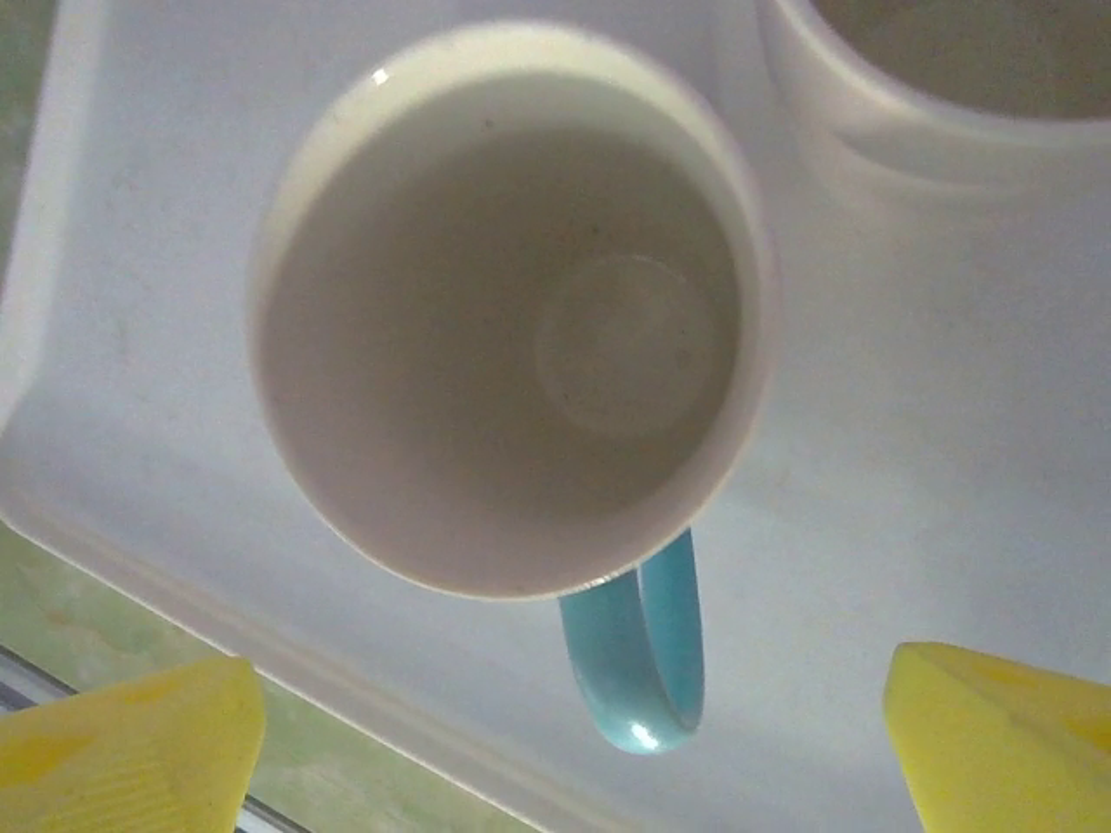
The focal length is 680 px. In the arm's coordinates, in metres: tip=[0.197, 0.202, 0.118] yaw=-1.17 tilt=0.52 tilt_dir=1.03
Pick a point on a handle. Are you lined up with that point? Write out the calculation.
Handle: pixel (643, 660)
Where the gripper would land: (589, 662)
Offset right in the image: about 0.008 m
Offset up in the image: about 0.000 m
Image right, in the arm's axes = (cos(yaw), sin(yaw)) = (cos(-1.17), sin(-1.17)) = (0.390, -0.921)
Image up, in the arm's axes = (-sin(yaw), cos(yaw)) = (0.921, 0.390)
Move = offset right * image right + offset up * image up = 0.008 * (0.390, -0.921) + 0.000 * (0.921, 0.390) = (0.003, -0.007) m
Target = tip + move = (0.197, 0.202) + (0.003, -0.007) = (0.200, 0.195) m
Distance to move = sqrt(0.003^2 + (-0.007)^2) = 0.008 m
Lined up (within 0.02 m)? 0.008 < 0.02, so yes
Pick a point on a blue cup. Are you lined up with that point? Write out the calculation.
Blue cup: pixel (504, 313)
Where the gripper would land: (589, 662)
Offset right in the image: about -0.040 m
Offset up in the image: about 0.062 m
Image right, in the arm's axes = (cos(yaw), sin(yaw)) = (cos(-1.17), sin(-1.17)) = (0.390, -0.921)
Image up, in the arm's axes = (-sin(yaw), cos(yaw)) = (0.921, 0.390)
Move = offset right * image right + offset up * image up = -0.040 * (0.390, -0.921) + 0.062 * (0.921, 0.390) = (0.042, 0.061) m
Target = tip + move = (0.197, 0.202) + (0.042, 0.061) = (0.239, 0.263) m
Distance to move = sqrt(0.042^2 + 0.061^2) = 0.074 m
Lined up (within 0.02 m)? 0.074 >= 0.02, so no
